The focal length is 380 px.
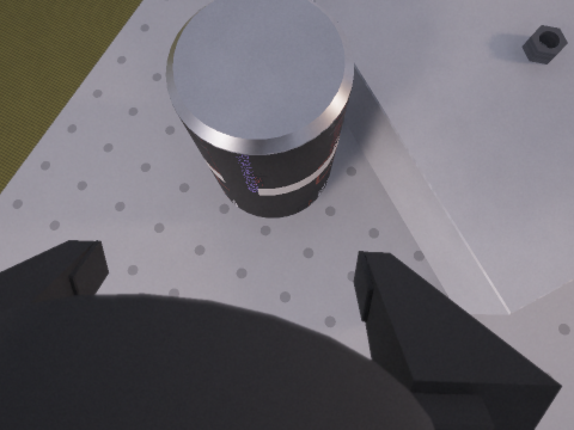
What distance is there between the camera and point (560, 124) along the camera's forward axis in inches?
7.68

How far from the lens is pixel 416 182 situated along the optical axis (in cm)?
20.0

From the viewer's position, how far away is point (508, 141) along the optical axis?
0.19 meters

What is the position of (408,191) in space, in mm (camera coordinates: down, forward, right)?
(-13, 215, 68)

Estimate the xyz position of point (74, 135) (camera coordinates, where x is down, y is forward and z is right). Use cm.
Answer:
(-5.4, 26.2, -14.5)

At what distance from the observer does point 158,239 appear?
0.24 m

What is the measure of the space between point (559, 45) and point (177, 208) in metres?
0.23

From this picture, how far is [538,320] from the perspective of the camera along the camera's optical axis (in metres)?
0.23

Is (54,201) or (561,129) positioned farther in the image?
(54,201)

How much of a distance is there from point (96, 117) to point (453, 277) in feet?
0.82

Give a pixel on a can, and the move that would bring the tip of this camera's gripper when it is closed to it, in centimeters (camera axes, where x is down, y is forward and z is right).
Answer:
(263, 98), offset (-5.6, 3.9, 0.7)

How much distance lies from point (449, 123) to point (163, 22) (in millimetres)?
216

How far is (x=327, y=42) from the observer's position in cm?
14.8

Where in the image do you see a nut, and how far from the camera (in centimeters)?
[549,41], 20.3 centimeters

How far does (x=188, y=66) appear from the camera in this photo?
0.15 meters

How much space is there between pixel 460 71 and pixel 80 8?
1505 mm

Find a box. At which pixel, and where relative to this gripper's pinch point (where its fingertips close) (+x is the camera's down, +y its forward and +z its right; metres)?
[513, 135], offset (-0.053, 0.090, 0.129)

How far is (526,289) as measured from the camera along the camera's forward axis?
0.577 feet
